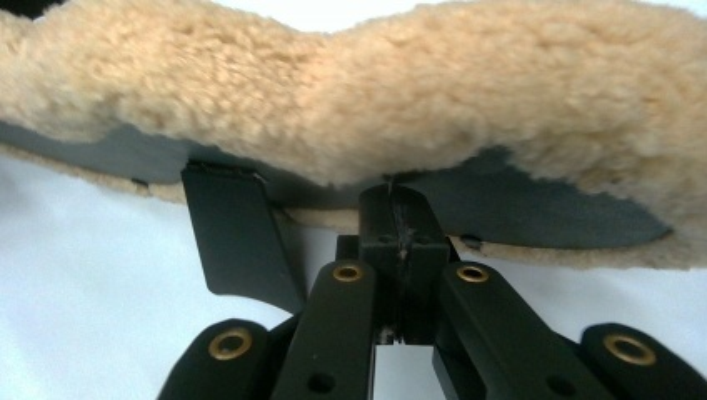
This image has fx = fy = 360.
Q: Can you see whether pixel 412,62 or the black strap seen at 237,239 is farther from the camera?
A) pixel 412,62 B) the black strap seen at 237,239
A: B) the black strap seen at 237,239
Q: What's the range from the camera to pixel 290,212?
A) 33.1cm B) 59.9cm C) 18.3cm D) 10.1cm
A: C) 18.3cm
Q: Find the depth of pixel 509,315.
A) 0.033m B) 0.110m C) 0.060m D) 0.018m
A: C) 0.060m
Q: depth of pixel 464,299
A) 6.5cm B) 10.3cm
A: A) 6.5cm
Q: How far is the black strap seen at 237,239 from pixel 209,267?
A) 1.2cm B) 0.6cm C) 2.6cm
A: C) 2.6cm
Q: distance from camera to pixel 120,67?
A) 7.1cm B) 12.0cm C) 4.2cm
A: A) 7.1cm
